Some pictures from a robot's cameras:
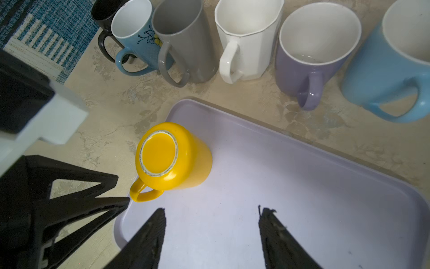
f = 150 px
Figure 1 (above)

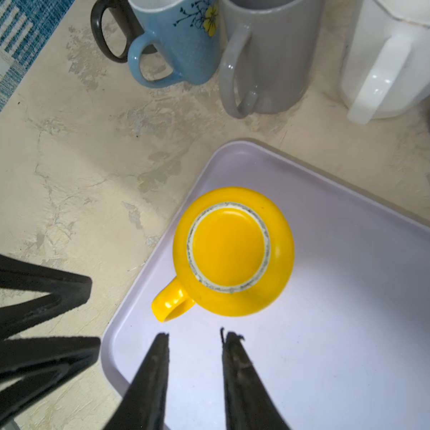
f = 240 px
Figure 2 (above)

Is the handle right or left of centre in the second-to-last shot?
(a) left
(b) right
(a) left
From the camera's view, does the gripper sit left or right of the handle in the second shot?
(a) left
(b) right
(a) left
